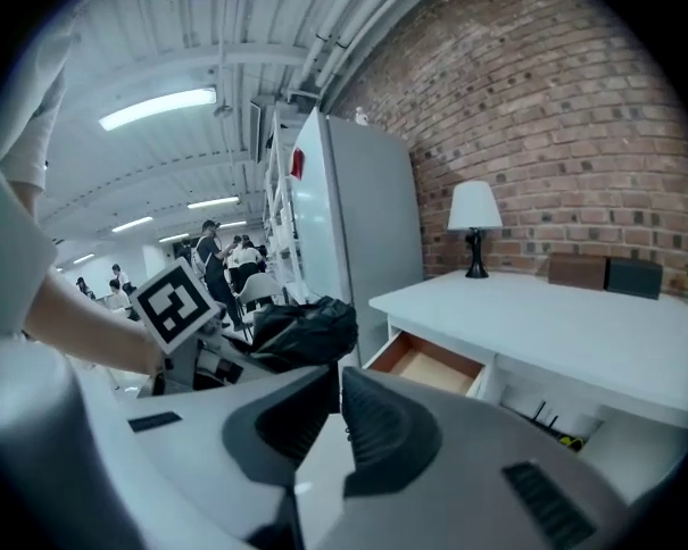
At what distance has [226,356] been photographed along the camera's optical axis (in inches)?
5.47

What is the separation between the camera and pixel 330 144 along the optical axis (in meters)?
0.601

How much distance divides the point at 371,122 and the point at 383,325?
1474mm

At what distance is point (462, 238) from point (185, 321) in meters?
1.000

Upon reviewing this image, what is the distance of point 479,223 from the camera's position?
1.637 feet

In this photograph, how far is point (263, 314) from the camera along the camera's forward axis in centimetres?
20.8

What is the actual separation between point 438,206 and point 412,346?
0.736 meters

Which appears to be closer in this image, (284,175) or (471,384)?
(471,384)

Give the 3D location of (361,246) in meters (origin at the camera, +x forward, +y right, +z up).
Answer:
(0.706, 0.071, 0.121)

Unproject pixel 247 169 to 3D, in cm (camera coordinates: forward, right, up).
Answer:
(296.2, -198.2, 219.7)

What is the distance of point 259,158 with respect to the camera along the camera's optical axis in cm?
235.9

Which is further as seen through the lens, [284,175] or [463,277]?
[284,175]

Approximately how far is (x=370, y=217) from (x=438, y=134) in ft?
2.089

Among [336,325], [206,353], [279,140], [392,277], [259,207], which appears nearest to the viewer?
[206,353]

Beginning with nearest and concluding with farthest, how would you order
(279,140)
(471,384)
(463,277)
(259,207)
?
(471,384), (463,277), (279,140), (259,207)

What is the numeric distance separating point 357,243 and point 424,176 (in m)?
0.619

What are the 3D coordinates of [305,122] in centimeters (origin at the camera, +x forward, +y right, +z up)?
(105.2, -28.8, 117.7)

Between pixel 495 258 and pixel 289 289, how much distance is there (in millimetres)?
1497

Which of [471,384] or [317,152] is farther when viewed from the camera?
[317,152]

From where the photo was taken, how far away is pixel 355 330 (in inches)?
8.68

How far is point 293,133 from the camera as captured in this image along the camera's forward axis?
107.9cm

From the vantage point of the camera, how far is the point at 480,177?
0.605 metres

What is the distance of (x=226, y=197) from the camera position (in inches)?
132.24
